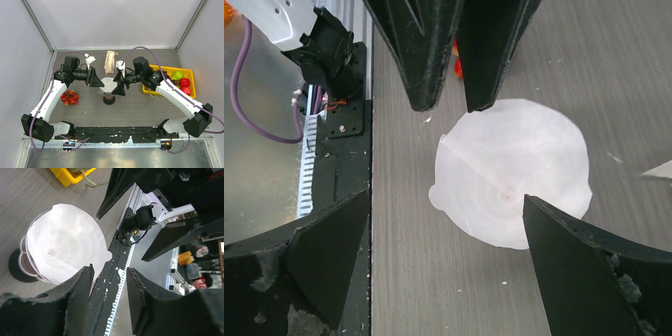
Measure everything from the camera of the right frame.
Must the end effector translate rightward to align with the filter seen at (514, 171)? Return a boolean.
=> True
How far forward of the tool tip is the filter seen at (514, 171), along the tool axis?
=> The filter seen at (514, 171) is 4.0 centimetres ahead.
